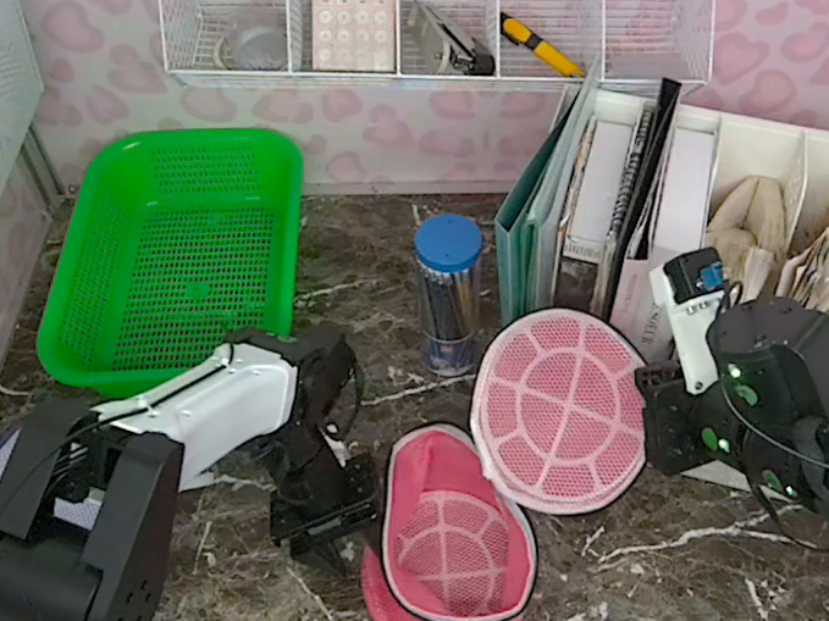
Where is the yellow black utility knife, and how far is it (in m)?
(512, 28), 1.006 m
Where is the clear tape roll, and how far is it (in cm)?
(250, 46), 94.5 cm
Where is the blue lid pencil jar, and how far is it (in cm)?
(447, 247), 90.6 cm
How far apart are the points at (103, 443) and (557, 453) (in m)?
0.376
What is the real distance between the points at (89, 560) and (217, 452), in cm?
12.5
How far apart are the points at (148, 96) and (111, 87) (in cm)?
4.5
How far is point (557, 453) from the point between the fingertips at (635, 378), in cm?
9.8
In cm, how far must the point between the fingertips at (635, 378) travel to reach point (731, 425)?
14.6
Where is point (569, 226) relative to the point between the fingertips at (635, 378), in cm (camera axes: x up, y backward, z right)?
12.6, -12.8, -3.4
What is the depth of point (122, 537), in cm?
49.4
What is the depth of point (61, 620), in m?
0.488
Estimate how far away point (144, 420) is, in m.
0.549
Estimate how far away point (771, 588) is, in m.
0.886
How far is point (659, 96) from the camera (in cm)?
88.3
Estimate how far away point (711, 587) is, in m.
0.892
